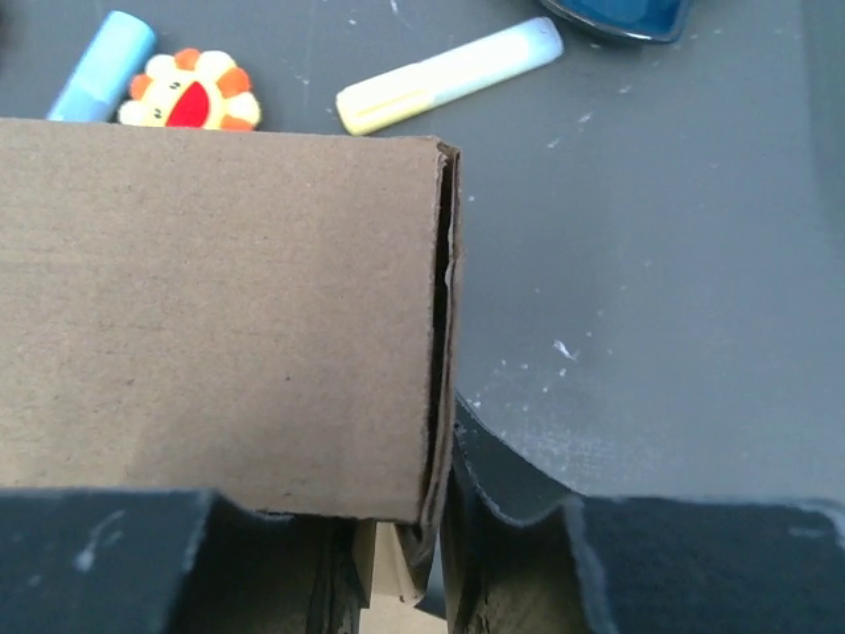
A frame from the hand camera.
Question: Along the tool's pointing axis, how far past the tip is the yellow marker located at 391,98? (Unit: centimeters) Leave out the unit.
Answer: 16.7

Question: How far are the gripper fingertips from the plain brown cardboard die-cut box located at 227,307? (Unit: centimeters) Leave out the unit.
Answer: 8.2

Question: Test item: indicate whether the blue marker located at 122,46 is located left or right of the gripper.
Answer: left

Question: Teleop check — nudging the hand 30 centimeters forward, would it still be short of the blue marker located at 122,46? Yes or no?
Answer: no

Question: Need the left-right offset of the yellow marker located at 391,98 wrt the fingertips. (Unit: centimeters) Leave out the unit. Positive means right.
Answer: -1.1

